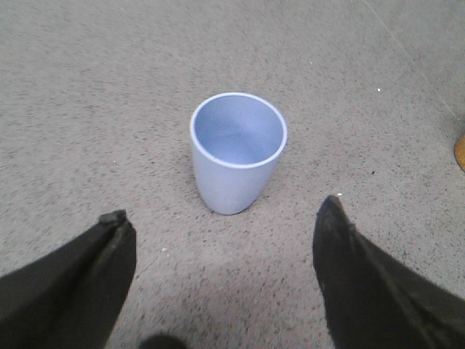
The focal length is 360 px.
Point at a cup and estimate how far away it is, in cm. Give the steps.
Pixel: (237, 130)
Opposite edges: (234, 92), (245, 207)
Span in pixels = sqrt((245 - 234)^2 + (207 - 92)^2) = 116 px
Actual span: about 10.9 cm
Distance = focal length * actual span / span in pixels = 360 * 10.9 / 116 = 33.8 cm
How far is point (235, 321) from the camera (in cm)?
30.1
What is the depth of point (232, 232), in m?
0.347
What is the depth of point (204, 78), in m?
0.469
